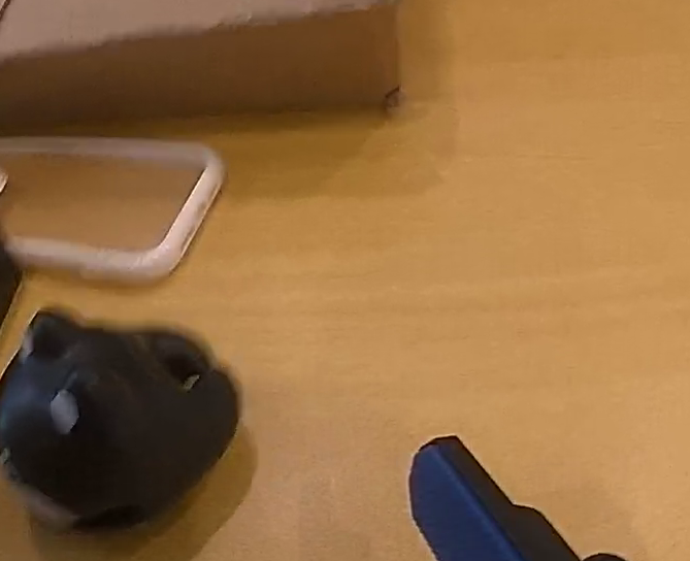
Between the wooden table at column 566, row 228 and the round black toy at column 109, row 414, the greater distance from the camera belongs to the wooden table.
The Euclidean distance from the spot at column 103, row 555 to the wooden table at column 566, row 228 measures 205 millimetres.
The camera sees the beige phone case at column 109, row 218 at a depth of 256 millimetres.
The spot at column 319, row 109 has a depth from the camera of 301 millimetres.
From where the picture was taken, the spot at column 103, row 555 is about 161 millimetres away.
